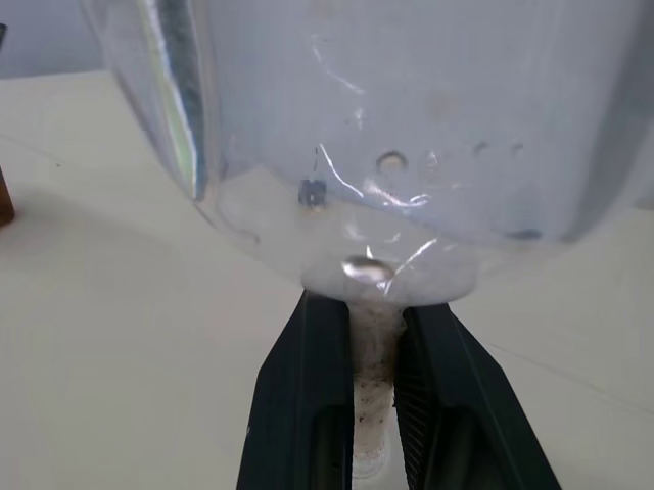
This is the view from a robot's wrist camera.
Looking at this photo, what's the depth of point (427, 438)?
1: 0.13 m
2: 0.06 m
2
Where along the depth axis is point (488, 371), counting from the camera?
1: 0.04 m
2: 0.01 m
3: 0.02 m
4: 0.06 m
4
Estimate how far from the lens point (406, 452) is.
1: 0.02 m
2: 0.01 m
3: 0.07 m
4: 0.04 m
3
